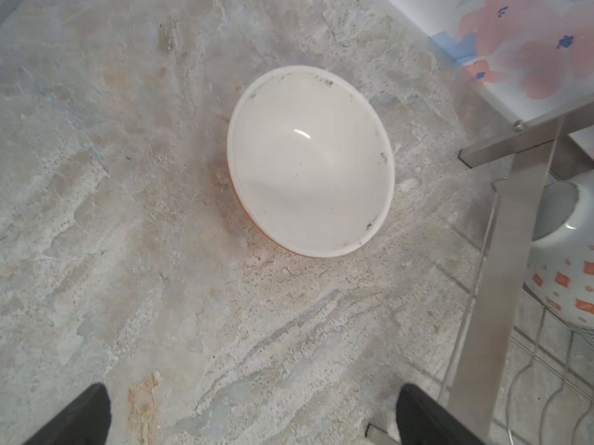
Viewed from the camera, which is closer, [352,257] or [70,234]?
[70,234]

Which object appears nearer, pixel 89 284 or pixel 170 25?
pixel 89 284

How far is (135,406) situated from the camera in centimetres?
17.3

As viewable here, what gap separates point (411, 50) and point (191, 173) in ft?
0.86

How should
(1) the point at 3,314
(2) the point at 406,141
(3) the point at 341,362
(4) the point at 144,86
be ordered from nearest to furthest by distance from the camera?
(1) the point at 3,314, (4) the point at 144,86, (3) the point at 341,362, (2) the point at 406,141

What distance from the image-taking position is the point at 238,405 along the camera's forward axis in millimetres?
200

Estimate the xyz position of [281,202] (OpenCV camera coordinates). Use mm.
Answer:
(-14, -15, 235)

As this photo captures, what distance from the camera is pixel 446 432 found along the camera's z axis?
7.7 cm

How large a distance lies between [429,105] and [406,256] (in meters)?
0.15

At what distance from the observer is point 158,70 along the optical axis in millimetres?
213

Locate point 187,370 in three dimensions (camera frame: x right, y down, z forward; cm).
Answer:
(-7.3, 9.3, 19.0)

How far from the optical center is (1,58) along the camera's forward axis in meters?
0.17

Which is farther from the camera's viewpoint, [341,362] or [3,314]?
[341,362]

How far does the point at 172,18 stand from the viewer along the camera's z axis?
8.85 inches

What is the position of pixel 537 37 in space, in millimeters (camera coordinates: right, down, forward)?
(239, -175, 343)

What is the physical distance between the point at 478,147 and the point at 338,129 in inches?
6.64

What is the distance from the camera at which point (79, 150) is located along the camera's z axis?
18.2 centimetres

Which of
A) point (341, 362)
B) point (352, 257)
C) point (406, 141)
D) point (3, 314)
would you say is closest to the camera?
point (3, 314)

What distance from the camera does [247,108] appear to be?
18.4cm

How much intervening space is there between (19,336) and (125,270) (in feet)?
0.21

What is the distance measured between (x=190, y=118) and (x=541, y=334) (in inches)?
15.52

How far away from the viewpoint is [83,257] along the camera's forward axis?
174 mm

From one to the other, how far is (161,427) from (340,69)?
11.97 inches
